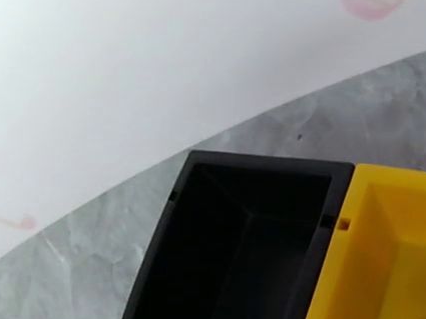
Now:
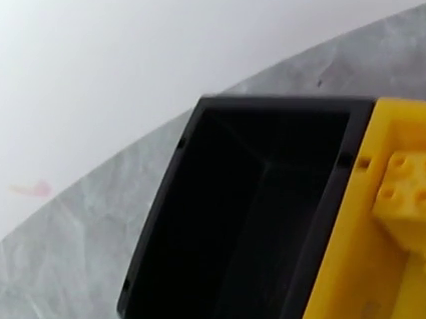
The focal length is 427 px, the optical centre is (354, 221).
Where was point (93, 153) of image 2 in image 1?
[79, 191]
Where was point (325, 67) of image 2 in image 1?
[304, 121]
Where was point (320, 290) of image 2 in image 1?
out of view
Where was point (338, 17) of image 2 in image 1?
[318, 72]
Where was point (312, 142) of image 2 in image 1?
[294, 198]
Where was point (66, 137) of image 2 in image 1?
[54, 175]
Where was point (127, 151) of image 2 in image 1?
[113, 192]
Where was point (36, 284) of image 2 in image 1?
[22, 316]
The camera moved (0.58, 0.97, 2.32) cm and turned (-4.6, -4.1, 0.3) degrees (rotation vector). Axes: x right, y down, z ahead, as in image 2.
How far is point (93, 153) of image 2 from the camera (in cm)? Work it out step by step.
Same point in image 1: (79, 191)
Lens distortion: too large to triangulate
Depth ≈ 38.5 cm
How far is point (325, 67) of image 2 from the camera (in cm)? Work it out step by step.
Same point in image 1: (304, 121)
Lens distortion: too large to triangulate
Depth ≈ 32.1 cm
